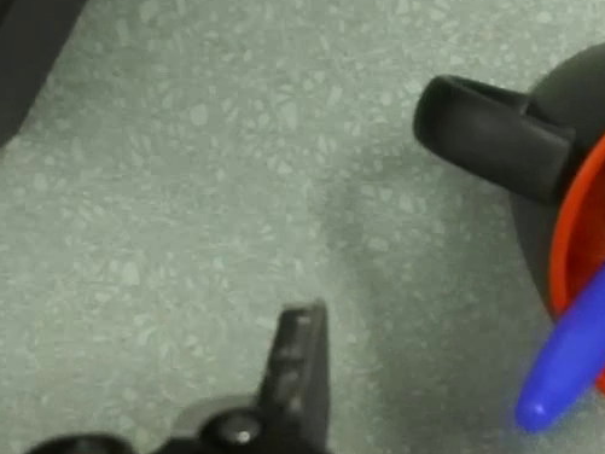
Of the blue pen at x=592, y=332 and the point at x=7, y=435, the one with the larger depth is the point at x=7, y=435.
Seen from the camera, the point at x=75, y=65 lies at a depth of 0.255 m.
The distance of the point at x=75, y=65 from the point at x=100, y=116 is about 0.016 m.
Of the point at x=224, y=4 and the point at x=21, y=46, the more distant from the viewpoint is the point at x=224, y=4.
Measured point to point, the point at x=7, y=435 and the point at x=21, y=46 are 0.145 m apart.
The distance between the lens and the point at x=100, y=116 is 0.260 m.
